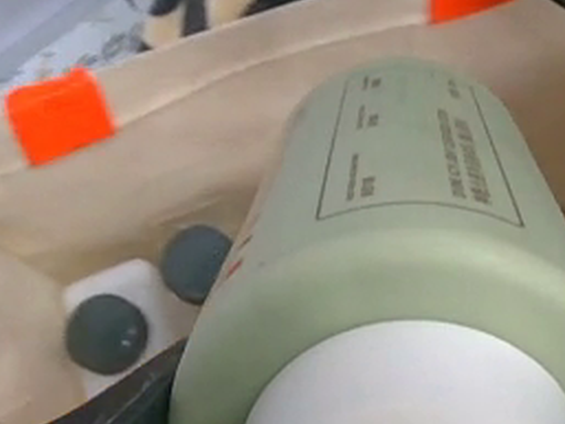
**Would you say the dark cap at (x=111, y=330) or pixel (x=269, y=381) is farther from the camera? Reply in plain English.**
The dark cap at (x=111, y=330) sits farther back.

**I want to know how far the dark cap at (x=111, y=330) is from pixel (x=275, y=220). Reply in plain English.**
My estimate is 28 centimetres.

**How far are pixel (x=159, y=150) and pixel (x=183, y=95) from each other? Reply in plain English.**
Looks like 3 centimetres.

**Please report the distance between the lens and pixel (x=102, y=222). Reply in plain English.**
Estimated at 43 centimetres.

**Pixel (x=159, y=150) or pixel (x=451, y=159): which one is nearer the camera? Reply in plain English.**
It's pixel (x=451, y=159).

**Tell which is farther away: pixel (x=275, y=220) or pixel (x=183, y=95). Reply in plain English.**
Pixel (x=183, y=95) is further.

